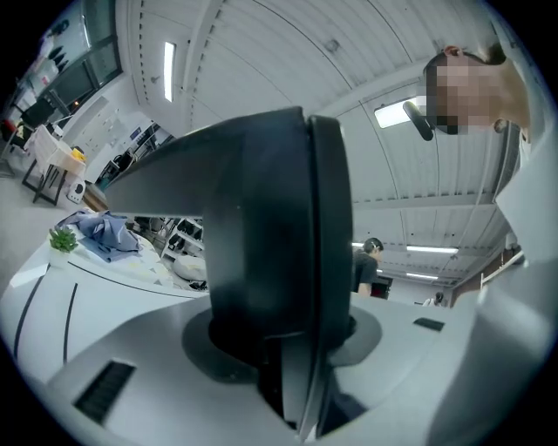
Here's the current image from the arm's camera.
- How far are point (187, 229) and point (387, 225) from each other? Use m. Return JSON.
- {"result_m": 4.594}
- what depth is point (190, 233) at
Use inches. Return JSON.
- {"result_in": 97.0}
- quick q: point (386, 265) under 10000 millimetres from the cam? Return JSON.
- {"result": true}
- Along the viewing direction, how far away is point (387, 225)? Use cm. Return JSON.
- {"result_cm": 274.4}
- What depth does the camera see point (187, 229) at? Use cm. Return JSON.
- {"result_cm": 242.4}
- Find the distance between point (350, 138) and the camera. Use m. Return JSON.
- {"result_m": 1.512}
